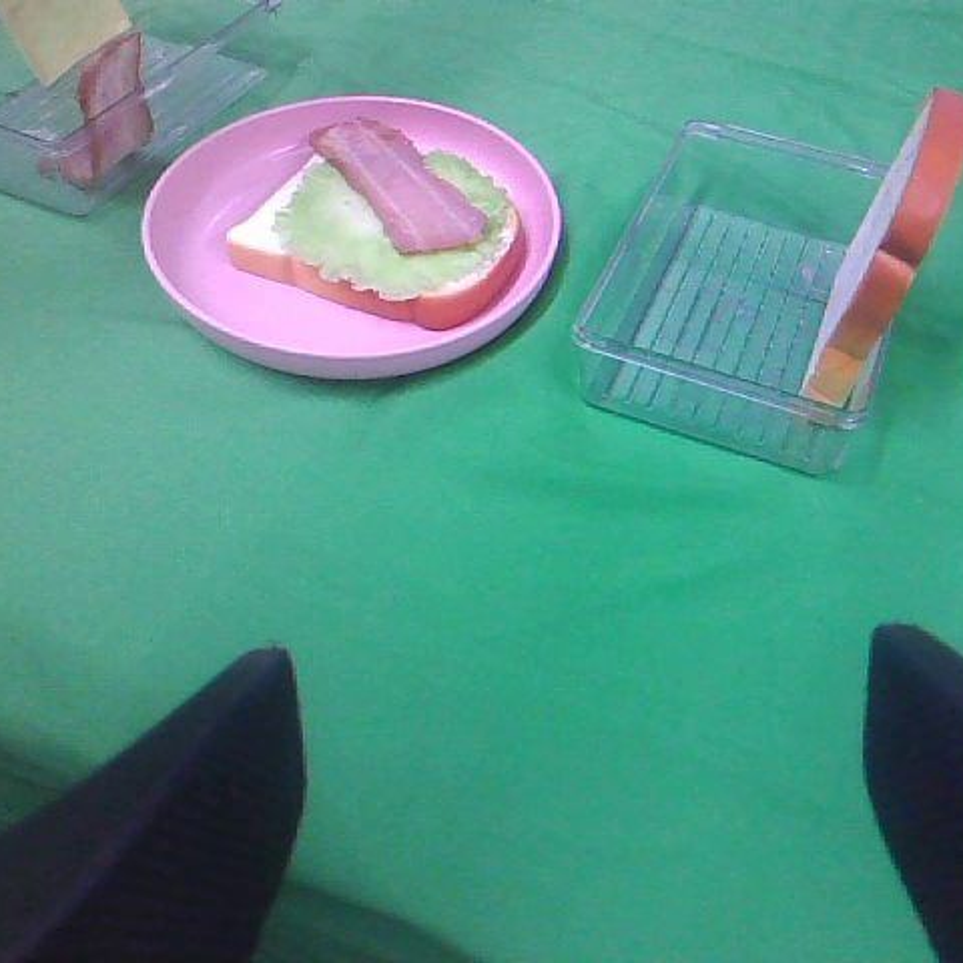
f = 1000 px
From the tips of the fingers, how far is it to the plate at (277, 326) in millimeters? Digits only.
405

